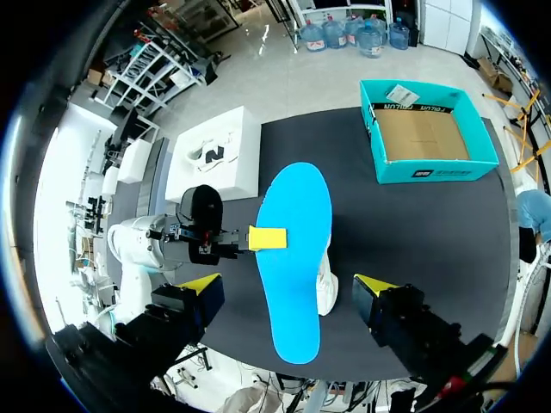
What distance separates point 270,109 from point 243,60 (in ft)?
5.11

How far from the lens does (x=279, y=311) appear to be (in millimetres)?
182

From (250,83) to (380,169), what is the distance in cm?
223.7

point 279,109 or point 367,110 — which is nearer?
point 367,110

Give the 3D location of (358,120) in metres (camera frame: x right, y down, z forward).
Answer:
(0.244, -0.320, 0.539)

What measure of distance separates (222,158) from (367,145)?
0.55m

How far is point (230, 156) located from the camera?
664 mm

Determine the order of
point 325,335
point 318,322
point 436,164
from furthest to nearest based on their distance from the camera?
point 325,335 → point 436,164 → point 318,322

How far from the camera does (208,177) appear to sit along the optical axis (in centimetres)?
72.0

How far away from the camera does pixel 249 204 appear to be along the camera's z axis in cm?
62.8

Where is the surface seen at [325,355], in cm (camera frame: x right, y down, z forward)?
(12.2, 47.3, 44.5)

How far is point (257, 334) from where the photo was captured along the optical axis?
21.23 inches

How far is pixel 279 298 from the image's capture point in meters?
0.18

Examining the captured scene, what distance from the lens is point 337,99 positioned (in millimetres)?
1437

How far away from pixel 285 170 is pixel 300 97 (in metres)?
1.74

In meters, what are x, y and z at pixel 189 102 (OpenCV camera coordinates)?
(-1.686, -1.863, 2.339)

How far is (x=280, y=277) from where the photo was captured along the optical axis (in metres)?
0.19

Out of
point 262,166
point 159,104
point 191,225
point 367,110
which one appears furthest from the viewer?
point 159,104

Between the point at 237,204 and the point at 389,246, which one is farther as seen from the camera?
the point at 237,204

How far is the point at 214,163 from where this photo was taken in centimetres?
69.3

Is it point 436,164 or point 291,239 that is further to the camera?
point 436,164

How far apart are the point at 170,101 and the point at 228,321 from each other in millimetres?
4138

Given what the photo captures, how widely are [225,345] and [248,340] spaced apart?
145 mm
